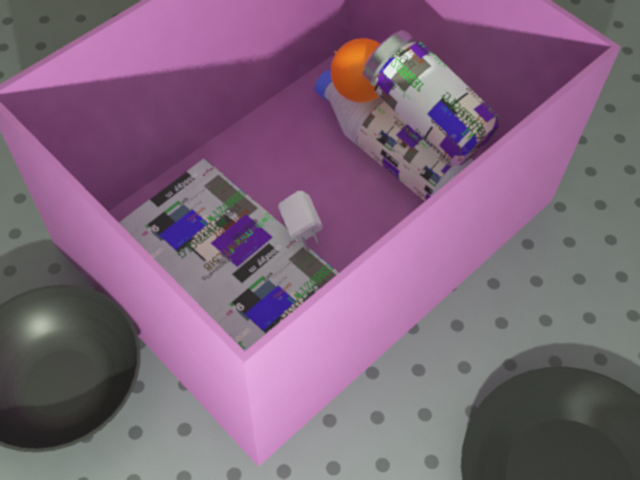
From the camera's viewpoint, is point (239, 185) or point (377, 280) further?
point (239, 185)

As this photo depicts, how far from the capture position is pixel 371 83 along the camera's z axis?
77.7 centimetres

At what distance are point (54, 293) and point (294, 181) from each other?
0.26 metres

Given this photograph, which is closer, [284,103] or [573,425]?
[573,425]

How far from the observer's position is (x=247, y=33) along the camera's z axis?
82.1 cm

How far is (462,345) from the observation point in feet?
2.56

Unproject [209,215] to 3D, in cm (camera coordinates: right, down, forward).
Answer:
(-10.7, -2.4, 82.1)

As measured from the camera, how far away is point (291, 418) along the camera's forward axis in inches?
27.36

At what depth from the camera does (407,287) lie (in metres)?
0.69

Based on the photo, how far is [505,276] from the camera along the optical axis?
0.82 metres

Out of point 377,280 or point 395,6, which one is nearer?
point 377,280

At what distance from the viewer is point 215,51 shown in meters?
0.80

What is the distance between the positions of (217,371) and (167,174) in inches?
12.62

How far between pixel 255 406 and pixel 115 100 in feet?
1.02

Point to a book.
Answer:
[227, 253]

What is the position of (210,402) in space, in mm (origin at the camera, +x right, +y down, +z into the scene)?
(-91, 135, 706)

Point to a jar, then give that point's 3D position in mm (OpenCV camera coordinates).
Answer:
(430, 98), at (96, -123, 738)

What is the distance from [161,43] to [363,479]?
1.356 feet

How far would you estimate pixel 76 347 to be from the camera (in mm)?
768
